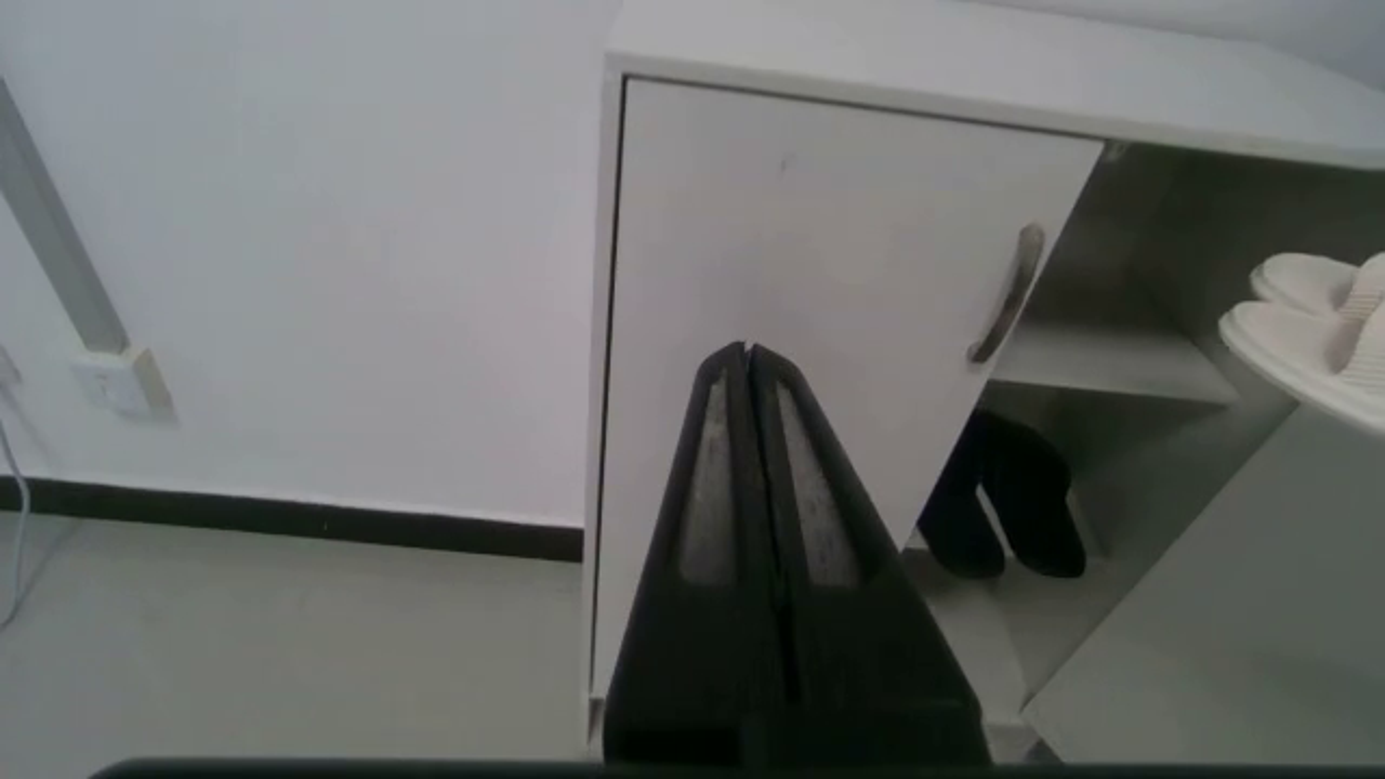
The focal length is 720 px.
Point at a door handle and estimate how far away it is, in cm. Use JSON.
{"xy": [1031, 236], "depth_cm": 34.6}
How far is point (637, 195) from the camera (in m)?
0.330
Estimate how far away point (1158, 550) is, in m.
0.559
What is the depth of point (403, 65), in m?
0.545
